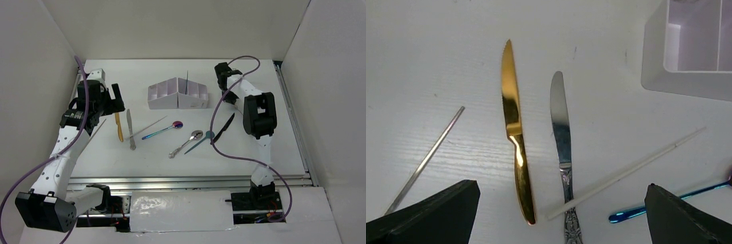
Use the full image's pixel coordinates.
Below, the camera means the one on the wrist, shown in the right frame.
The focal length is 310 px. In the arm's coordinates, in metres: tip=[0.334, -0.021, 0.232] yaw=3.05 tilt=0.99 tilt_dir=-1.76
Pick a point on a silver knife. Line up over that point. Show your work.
Silver knife: pixel (563, 152)
Where the gripper would land: (539, 188)
Offset right in the picture ≈ 0.027 m
Offset up in the picture ≈ 0.042 m
Picture right, in the arm's axes = (cos(yaw), sin(yaw)) = (cos(3.05), sin(3.05)) = (-0.996, 0.091)
Picture up, in the arm's axes = (-sin(yaw), cos(yaw)) = (-0.091, -0.996)
Move = offset right × picture right + offset up × picture up = 0.027 × (-0.996, 0.091) + 0.042 × (-0.091, -0.996) = (-0.031, -0.039) m
Target = tip + move = (0.334, -0.021) + (-0.031, -0.039) = (0.303, -0.060) m
Distance to move = √((-0.031)² + (-0.039)²) = 0.050 m
Lined up before moving (within 0.02 m)? 0.050 ≥ 0.02, so no
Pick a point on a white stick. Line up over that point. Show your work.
White stick: pixel (593, 191)
Where the gripper would land: (539, 188)
Offset right in the picture ≈ 0.065 m
Offset up in the picture ≈ -0.004 m
Picture right, in the arm's axes = (cos(yaw), sin(yaw)) = (cos(3.05), sin(3.05)) = (-0.996, 0.091)
Picture up, in the arm's axes = (-sin(yaw), cos(yaw)) = (-0.091, -0.996)
Move = offset right × picture right + offset up × picture up = 0.065 × (-0.996, 0.091) + (-0.004) × (-0.091, -0.996) = (-0.064, 0.010) m
Target = tip + move = (0.334, -0.021) + (-0.064, 0.010) = (0.270, -0.011) m
Distance to move = √((-0.064)² + 0.010²) = 0.065 m
Lined up before moving (within 0.02 m)? 0.065 ≥ 0.02, so no
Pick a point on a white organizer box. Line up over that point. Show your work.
White organizer box: pixel (716, 85)
Where the gripper would land: (539, 188)
Offset right in the picture ≈ 0.190 m
Offset up in the picture ≈ 0.115 m
Picture right, in the arm's axes = (cos(yaw), sin(yaw)) = (cos(3.05), sin(3.05)) = (-0.996, 0.091)
Picture up, in the arm's axes = (-sin(yaw), cos(yaw)) = (-0.091, -0.996)
Move = offset right × picture right + offset up × picture up = 0.190 × (-0.996, 0.091) + 0.115 × (-0.091, -0.996) = (-0.200, -0.097) m
Target = tip + move = (0.334, -0.021) + (-0.200, -0.097) = (0.134, -0.118) m
Distance to move = √((-0.200)² + (-0.097)²) = 0.222 m
Lined up before moving (within 0.02 m)? 0.222 ≥ 0.02, so no
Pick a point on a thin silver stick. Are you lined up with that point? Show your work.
Thin silver stick: pixel (425, 160)
Where the gripper would land: (539, 188)
Offset right in the picture ≈ -0.128 m
Offset up in the picture ≈ 0.029 m
Picture right, in the arm's axes = (cos(yaw), sin(yaw)) = (cos(3.05), sin(3.05)) = (-0.996, 0.091)
Picture up, in the arm's axes = (-sin(yaw), cos(yaw)) = (-0.091, -0.996)
Move = offset right × picture right + offset up × picture up = -0.128 × (-0.996, 0.091) + 0.029 × (-0.091, -0.996) = (0.125, -0.041) m
Target = tip + move = (0.334, -0.021) + (0.125, -0.041) = (0.459, -0.062) m
Distance to move = √(0.125² + (-0.041)²) = 0.132 m
Lined up (within 0.02 m)? 0.132 ≥ 0.02, so no
